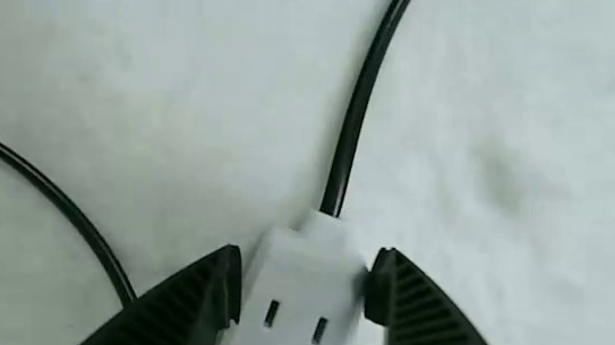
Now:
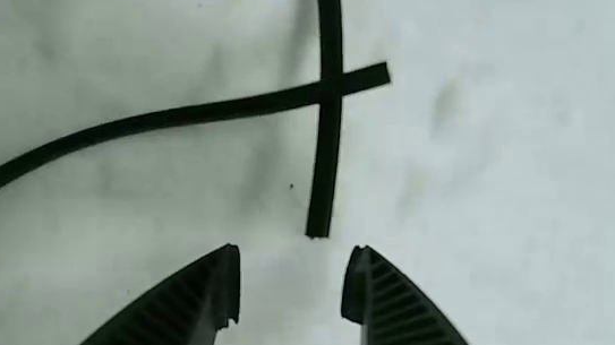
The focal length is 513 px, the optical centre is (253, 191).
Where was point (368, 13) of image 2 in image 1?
hidden
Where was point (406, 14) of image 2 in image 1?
hidden
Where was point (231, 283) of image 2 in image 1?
on the gripper
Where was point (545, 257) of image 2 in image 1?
out of view
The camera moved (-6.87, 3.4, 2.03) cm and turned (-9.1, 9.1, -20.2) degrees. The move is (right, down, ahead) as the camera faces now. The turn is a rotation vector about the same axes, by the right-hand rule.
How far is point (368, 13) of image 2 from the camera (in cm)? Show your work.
Match in image 1: hidden, so can't triangulate
Depth ≈ 11.9 cm
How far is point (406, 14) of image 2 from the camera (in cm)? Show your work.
Match in image 1: hidden, so can't triangulate
Depth ≈ 11.8 cm
